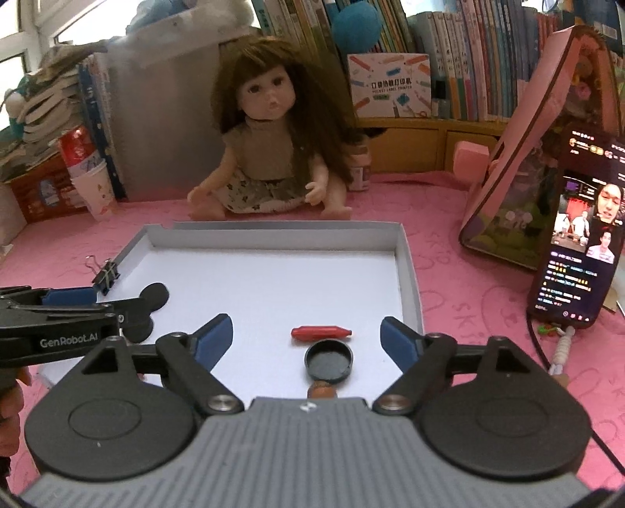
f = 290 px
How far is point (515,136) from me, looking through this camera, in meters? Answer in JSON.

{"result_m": 0.206}

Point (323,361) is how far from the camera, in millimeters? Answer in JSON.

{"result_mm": 197}

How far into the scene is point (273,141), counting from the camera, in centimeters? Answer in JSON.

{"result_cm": 33.8}

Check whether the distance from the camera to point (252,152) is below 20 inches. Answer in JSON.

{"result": true}

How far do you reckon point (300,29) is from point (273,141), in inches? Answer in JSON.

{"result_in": 8.3}

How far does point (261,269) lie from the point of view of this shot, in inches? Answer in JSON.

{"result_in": 11.3}

